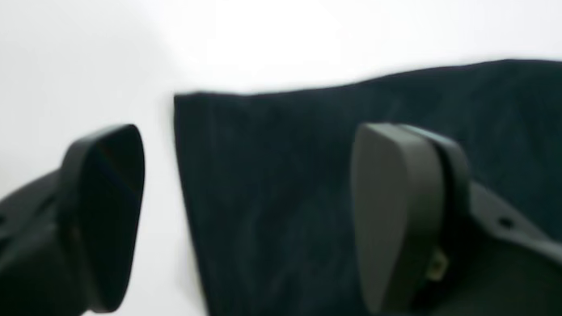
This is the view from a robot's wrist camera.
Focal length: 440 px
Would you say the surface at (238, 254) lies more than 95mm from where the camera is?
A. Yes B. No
A
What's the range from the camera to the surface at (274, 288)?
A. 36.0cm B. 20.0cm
B
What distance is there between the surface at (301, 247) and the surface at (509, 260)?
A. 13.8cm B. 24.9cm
A
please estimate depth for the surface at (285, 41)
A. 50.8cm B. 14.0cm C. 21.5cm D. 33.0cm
C
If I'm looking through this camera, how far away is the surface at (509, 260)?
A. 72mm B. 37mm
A
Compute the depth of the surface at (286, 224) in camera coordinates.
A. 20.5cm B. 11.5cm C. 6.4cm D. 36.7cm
A
